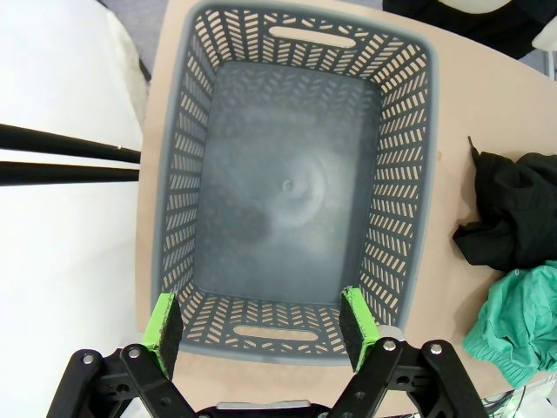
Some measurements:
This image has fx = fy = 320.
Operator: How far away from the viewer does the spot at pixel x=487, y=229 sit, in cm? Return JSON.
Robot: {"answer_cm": 34.2}
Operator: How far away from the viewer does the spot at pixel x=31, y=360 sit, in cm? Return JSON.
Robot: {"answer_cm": 41.0}
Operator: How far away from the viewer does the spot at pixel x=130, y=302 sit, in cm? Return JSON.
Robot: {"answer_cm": 79.8}
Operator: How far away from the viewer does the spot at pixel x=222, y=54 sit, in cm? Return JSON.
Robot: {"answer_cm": 32.2}
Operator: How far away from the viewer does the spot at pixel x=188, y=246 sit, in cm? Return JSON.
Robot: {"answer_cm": 33.2}
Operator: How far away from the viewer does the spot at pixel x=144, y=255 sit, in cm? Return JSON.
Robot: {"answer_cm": 36.8}
